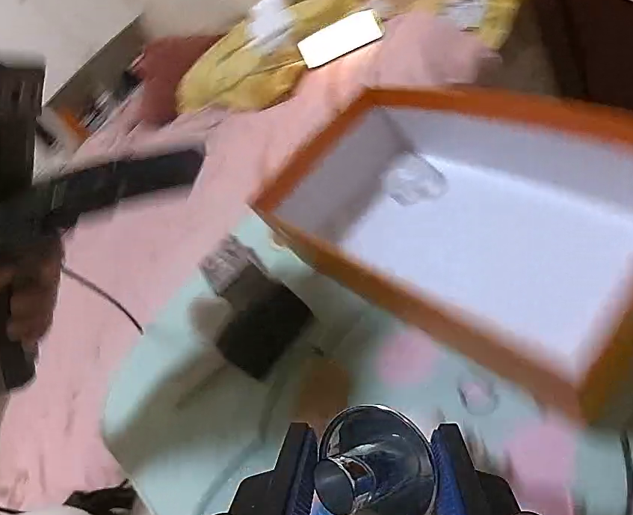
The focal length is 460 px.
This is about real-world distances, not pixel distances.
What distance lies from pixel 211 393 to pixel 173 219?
602 mm

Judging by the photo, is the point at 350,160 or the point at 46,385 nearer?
the point at 350,160

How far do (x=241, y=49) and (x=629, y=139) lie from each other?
1.005 m

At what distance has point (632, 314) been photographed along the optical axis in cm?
16.1

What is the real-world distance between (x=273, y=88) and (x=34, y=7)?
61.43 inches

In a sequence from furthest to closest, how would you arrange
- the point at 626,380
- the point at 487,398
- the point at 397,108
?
1. the point at 397,108
2. the point at 487,398
3. the point at 626,380

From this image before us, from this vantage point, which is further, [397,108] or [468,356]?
[397,108]

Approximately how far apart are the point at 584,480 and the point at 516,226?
0.162m

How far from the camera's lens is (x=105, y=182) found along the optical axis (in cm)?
23.2

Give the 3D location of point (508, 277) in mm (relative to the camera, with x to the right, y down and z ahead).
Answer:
(112, 10, 254)

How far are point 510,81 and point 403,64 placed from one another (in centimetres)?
17.9

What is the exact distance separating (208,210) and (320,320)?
0.536m

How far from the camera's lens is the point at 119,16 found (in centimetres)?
179.2

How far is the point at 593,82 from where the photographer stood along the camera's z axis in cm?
67.1

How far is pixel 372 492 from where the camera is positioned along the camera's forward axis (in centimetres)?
11.2

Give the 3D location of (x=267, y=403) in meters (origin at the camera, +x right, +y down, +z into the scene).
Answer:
(-0.034, 0.095, 0.296)

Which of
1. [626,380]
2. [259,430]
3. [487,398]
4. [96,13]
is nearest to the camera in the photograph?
[626,380]

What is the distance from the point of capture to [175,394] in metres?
0.356

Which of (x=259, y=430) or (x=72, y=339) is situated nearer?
(x=259, y=430)

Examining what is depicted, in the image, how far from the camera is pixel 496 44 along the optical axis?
653 mm

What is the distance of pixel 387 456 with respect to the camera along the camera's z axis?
118mm

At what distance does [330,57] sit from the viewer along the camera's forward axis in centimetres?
88.6

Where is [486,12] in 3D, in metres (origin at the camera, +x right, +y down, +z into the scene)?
(0.267, -0.422, 0.662)
